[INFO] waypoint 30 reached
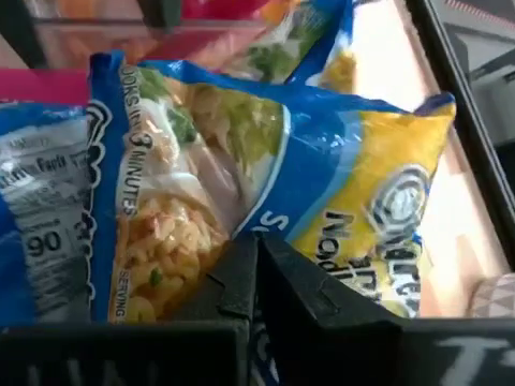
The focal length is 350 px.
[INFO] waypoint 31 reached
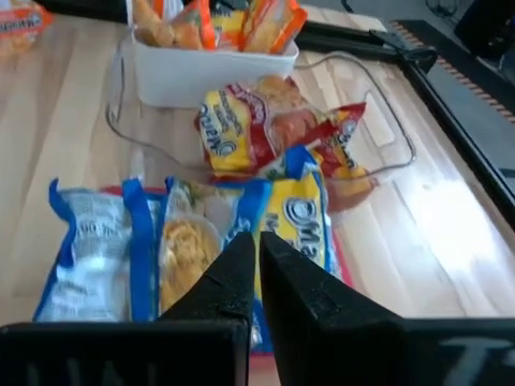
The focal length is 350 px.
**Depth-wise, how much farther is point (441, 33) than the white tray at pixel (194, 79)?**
About 295.8 cm.

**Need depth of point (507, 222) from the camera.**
About 45.0 cm.

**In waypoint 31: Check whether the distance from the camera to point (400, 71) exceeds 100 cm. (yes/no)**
No.

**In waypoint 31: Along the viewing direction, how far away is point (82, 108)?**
About 38.0 cm.

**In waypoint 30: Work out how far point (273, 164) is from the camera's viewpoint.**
About 9.7 cm.

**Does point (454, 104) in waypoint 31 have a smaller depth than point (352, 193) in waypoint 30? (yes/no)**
No.

